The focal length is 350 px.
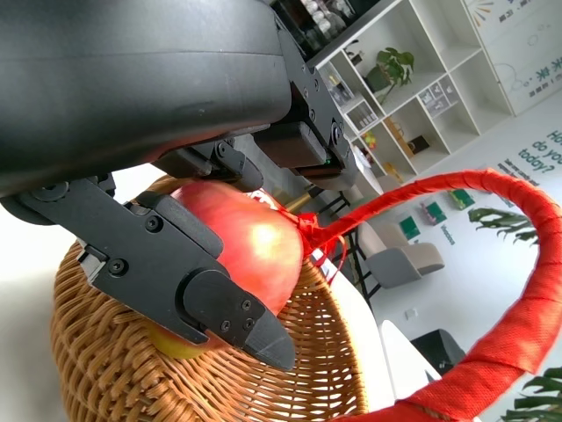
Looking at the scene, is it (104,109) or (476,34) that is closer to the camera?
(104,109)

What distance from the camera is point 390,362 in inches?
21.26

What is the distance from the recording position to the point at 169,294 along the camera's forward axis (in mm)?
99

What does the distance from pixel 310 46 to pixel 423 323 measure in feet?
8.76

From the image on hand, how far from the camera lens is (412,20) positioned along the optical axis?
3.16 metres

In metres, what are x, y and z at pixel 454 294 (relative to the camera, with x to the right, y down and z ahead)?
(1.274, 0.634, 2.614)

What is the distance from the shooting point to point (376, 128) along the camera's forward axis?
3687 millimetres

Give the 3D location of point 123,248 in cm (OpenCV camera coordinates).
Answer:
(-4.1, 0.9, 8.8)

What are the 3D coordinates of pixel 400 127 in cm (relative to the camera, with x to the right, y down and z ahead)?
(126.0, -91.1, 380.4)

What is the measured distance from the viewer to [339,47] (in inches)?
125.79

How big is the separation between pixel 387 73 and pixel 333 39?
64.9 cm

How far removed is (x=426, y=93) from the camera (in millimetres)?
3444

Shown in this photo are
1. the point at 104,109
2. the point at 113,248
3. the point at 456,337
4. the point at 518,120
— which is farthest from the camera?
the point at 518,120

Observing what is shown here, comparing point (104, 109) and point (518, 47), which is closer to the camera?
point (104, 109)

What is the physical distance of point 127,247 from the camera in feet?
0.29

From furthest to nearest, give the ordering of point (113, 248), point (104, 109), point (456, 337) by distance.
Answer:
point (456, 337) → point (113, 248) → point (104, 109)

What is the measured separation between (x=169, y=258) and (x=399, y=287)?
3.13m

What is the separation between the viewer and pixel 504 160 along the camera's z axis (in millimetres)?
3116

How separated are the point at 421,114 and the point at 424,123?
10.9 cm

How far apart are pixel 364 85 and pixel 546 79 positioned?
165.1cm

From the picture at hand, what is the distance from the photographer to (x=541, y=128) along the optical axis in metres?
3.06

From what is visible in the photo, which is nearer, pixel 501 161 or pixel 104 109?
pixel 104 109

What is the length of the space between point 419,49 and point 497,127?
3.597 feet
